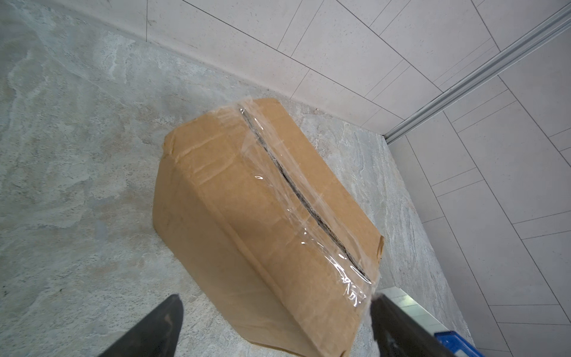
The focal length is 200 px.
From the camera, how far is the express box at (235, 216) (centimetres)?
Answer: Depth: 12.8 centimetres.
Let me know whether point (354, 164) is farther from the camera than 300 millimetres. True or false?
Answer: true
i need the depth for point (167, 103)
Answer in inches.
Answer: Point (167, 103) sits about 12.6 inches away.
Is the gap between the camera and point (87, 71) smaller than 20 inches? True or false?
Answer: true
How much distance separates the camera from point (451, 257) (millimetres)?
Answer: Approximately 611 millimetres.
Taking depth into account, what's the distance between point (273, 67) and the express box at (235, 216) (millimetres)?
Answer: I'd say 441 millimetres.
